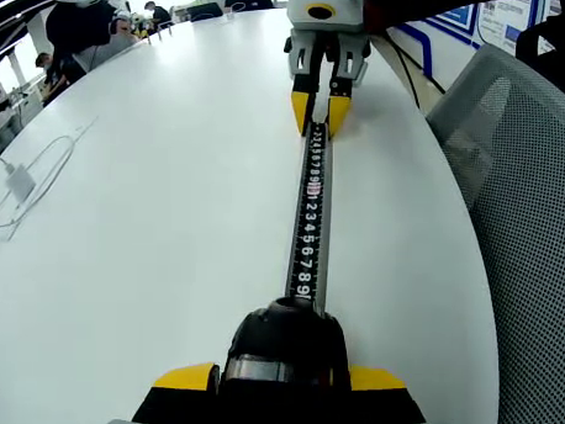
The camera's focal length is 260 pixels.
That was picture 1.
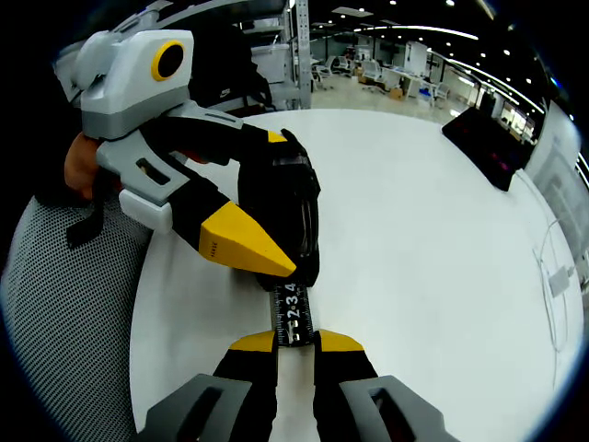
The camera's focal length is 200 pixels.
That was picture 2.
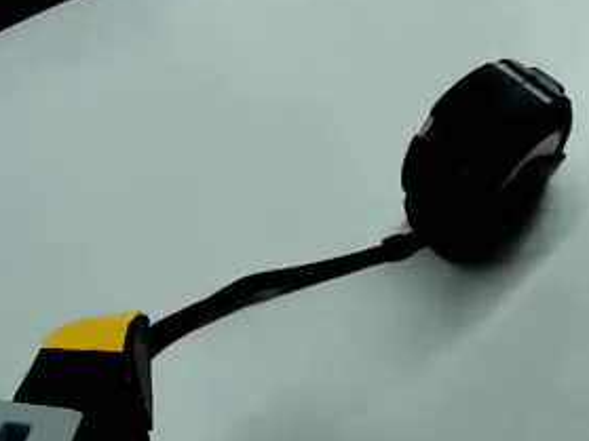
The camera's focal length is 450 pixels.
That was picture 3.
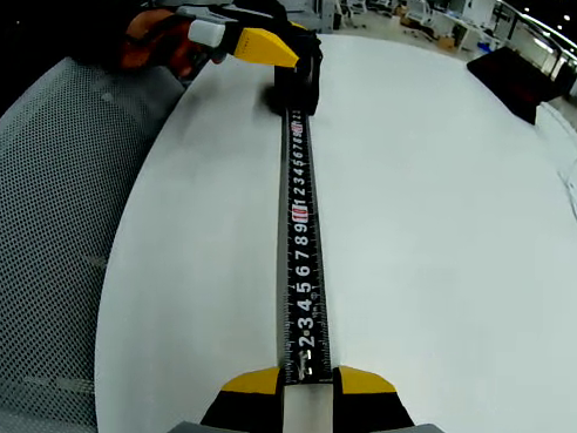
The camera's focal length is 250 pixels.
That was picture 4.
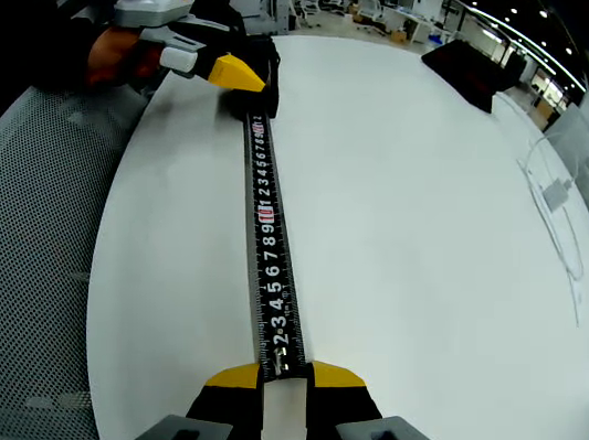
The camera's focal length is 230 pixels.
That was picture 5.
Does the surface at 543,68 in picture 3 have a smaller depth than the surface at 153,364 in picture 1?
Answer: no
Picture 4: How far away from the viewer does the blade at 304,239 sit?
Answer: 153 millimeters
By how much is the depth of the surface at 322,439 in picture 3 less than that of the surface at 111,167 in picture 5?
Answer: 32 millimeters
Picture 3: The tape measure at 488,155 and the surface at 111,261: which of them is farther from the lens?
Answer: the surface at 111,261
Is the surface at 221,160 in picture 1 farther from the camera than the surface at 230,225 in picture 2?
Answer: yes
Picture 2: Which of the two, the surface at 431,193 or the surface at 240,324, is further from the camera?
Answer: the surface at 431,193
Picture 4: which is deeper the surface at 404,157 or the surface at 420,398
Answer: the surface at 404,157
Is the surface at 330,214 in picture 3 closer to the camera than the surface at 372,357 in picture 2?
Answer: no
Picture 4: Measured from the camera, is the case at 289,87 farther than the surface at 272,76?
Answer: no
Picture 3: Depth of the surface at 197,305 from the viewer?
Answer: 216 millimeters
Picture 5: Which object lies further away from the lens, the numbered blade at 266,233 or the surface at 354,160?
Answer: the surface at 354,160
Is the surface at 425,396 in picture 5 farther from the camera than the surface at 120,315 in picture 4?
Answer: no
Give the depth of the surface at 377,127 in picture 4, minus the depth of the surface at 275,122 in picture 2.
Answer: -173 millimeters
